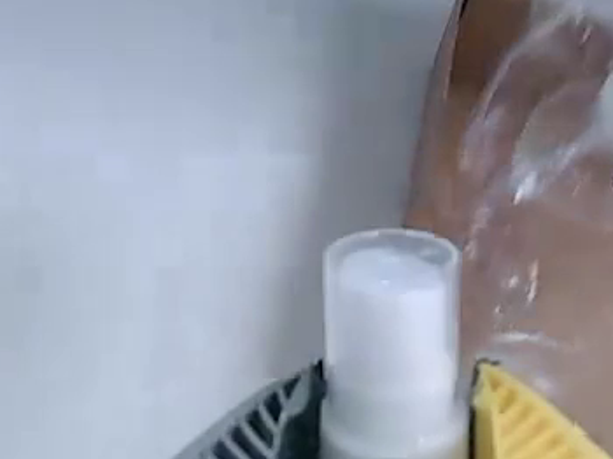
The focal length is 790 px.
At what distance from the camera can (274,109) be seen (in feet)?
1.190

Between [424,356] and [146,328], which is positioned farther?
[146,328]

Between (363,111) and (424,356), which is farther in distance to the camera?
(363,111)

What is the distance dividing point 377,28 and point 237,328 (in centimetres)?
16.3

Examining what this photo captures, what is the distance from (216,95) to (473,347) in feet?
0.523

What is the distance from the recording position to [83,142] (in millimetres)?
350

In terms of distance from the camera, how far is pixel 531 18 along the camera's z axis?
317 millimetres

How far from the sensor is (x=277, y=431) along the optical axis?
4.36 inches

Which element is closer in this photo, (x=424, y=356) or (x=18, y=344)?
(x=424, y=356)

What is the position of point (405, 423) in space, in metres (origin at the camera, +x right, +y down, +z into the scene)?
(0.014, 0.028, 0.114)

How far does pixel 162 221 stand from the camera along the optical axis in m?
0.336

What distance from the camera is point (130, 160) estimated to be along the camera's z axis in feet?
1.141

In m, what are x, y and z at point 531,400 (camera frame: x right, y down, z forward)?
(0.034, 0.026, 0.116)

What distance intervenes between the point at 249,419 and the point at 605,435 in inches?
9.23

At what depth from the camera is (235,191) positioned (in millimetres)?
344

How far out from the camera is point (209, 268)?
1.078ft

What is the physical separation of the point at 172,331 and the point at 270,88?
0.398ft

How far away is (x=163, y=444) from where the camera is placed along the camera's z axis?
11.66 inches

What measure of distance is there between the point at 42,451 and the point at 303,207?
137 mm

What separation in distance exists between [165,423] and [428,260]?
206 millimetres

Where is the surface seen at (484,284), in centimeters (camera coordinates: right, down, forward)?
(7.5, 2.3, 32.9)
